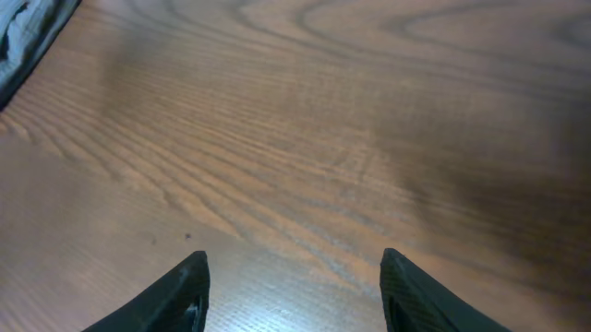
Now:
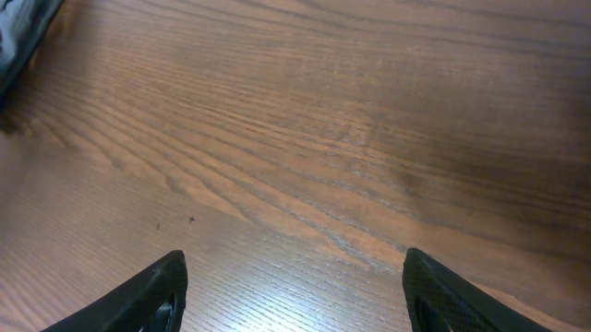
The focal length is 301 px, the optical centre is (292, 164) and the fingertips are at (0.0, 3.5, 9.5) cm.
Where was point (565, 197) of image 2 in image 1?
[550, 232]
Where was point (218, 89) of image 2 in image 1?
[220, 109]
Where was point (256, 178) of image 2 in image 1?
[253, 198]
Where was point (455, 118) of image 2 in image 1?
[448, 150]
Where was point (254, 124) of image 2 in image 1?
[254, 146]
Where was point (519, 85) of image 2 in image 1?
[509, 122]
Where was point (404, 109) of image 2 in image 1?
[400, 138]
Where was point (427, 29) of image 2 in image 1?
[423, 63]
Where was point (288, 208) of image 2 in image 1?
[284, 230]
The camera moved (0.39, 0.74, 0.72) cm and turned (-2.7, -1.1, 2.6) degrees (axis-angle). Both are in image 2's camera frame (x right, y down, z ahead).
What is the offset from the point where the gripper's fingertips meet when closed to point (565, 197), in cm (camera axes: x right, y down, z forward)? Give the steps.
Match in image 1: (550, 232)
Lens distortion: small
With the camera's turn undone = (550, 232) rotated by (2.7, 1.1, -2.6) degrees = (560, 206)
Parallax in y = 206 - 197 = 9 px, too small to triangulate
Depth by eye ≈ 19.7 cm
Right of the camera ≈ 18.1 cm
Down from the camera ≈ 2.2 cm
From the fingertips = (right, down, depth) - fingertips = (18.1, 2.2, 19.7) - (0.0, 3.5, 9.5) = (18.1, -1.3, 10.2) cm
Between the fingers? no
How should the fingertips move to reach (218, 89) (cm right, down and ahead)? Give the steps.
Match in image 1: (220, 109)
Lens distortion: small
With the camera's turn undone = (220, 109) rotated by (2.7, 1.1, -2.6) degrees = (223, 98)
Parallax in y = 98 - 89 = 9 px, too small to triangulate
Depth by eye ≈ 31.5 cm
Right of the camera = (x - centre x) * depth / focal length = (218 - 292) * 31.5 / 301 = -7.7 cm
Down from the camera = (y - centre y) * depth / focal length = (89 - 164) * 31.5 / 301 = -7.8 cm
From the fingertips = (right, down, depth) - fingertips = (-7.7, -7.8, 31.5) - (0.0, 3.5, 9.5) = (-7.7, -11.3, 22.0) cm
Between the fingers? no
